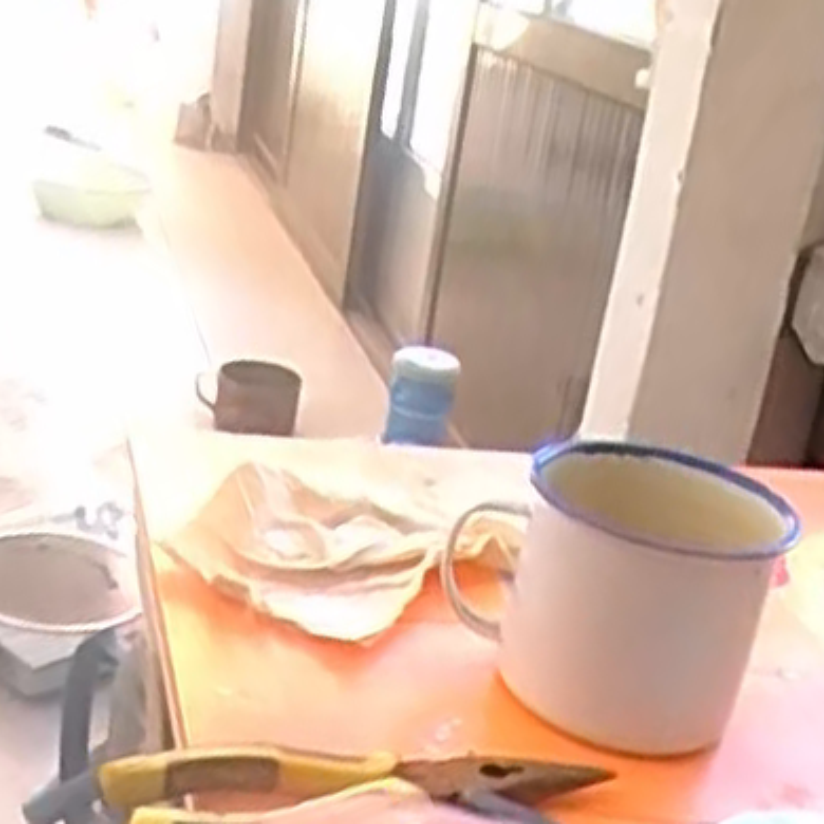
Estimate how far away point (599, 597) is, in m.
0.559
